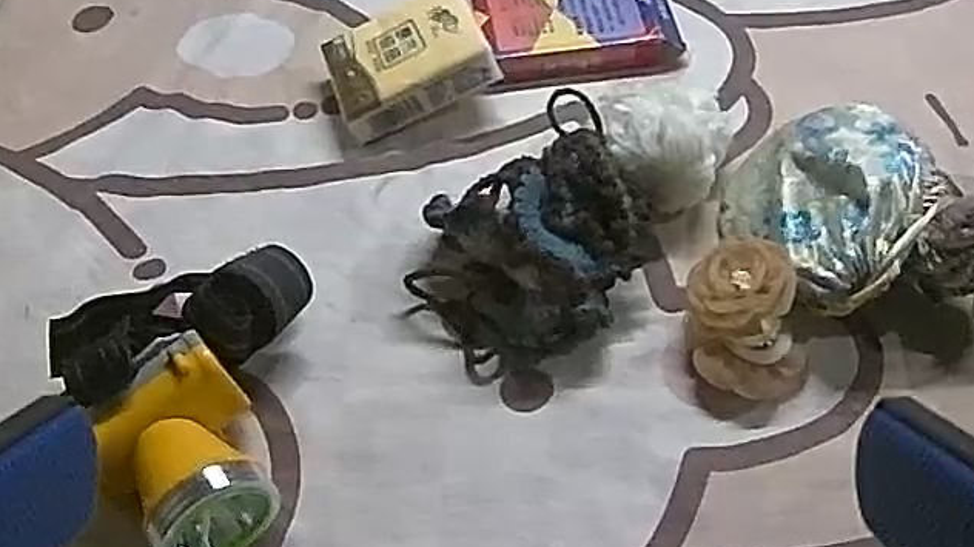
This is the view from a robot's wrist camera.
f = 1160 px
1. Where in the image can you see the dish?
not in the image
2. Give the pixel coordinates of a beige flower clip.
737,302
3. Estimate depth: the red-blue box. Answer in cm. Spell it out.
fifty-seven centimetres
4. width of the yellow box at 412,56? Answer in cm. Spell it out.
seven centimetres
